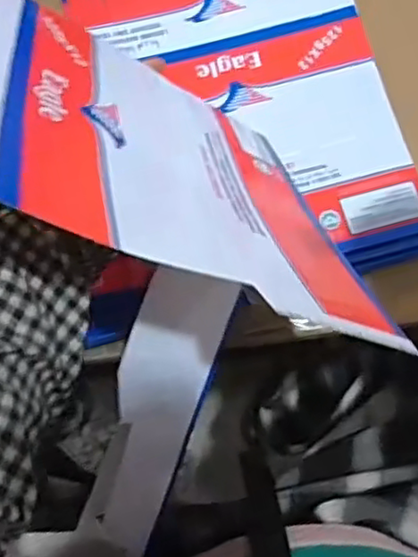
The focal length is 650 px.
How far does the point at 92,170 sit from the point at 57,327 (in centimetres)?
9.3

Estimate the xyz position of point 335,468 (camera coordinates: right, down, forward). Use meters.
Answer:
(0.098, 0.142, 0.531)

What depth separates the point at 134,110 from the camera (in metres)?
0.38

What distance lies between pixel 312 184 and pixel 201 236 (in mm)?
214

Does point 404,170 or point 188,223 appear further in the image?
point 404,170

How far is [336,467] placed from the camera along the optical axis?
531mm

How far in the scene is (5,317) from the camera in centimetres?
31.7

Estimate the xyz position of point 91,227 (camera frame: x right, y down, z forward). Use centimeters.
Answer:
(-4.5, -2.1, 25.5)

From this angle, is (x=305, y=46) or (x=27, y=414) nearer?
(x=27, y=414)

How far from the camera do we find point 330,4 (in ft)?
1.71

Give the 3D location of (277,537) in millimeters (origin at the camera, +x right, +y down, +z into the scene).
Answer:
(43, 157, 434)

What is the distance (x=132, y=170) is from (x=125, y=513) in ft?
0.77

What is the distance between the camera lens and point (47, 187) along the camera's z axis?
260 millimetres

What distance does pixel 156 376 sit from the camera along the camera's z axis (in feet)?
1.41

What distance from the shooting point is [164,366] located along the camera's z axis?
0.43m

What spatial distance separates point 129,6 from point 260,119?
0.15 m

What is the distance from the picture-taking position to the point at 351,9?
0.52m

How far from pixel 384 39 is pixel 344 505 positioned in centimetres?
37.6

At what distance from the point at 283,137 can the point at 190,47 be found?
0.365 ft

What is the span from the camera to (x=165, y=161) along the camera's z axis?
13.94 inches
